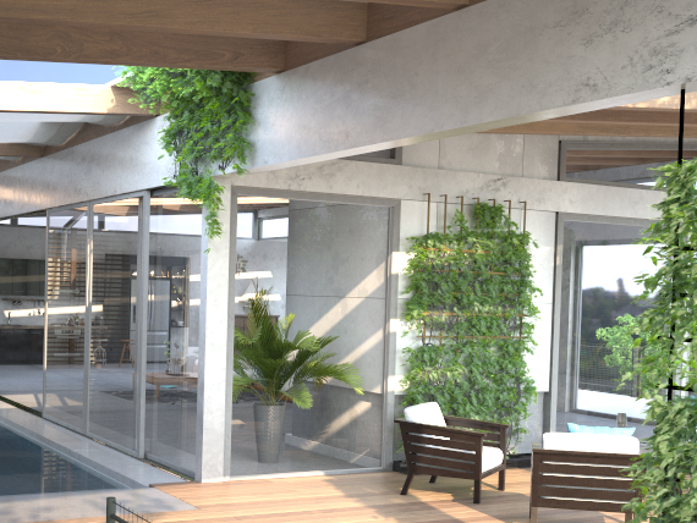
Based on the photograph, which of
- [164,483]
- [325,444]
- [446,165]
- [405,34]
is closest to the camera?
[405,34]

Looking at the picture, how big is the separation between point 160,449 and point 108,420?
4.53ft

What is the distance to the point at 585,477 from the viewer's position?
7814mm

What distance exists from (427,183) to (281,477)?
3.19 m

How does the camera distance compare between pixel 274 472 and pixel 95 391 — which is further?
pixel 95 391

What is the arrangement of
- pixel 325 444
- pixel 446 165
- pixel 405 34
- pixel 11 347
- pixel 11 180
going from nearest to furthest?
pixel 405 34 < pixel 325 444 < pixel 446 165 < pixel 11 180 < pixel 11 347

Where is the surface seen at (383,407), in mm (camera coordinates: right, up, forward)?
(339, -1426, 10532)

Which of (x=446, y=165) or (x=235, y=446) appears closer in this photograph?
(x=235, y=446)

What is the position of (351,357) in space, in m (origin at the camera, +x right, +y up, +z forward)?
(0.03, -0.92, 10.35)

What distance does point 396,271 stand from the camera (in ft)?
34.7

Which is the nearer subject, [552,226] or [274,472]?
[274,472]

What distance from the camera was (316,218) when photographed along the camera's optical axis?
33.3 ft

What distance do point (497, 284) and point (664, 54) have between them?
19.8 feet

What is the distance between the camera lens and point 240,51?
8242mm

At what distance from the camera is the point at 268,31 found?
704 centimetres

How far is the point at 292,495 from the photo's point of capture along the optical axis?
356 inches

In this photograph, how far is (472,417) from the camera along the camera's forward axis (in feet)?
35.0

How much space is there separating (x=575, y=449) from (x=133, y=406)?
504 centimetres

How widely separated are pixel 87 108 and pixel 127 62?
8.71 feet

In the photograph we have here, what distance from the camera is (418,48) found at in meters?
6.85

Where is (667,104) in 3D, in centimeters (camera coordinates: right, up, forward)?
(265, 130, 928)

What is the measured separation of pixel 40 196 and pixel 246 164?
21.2 ft

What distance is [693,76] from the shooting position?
4.97 meters
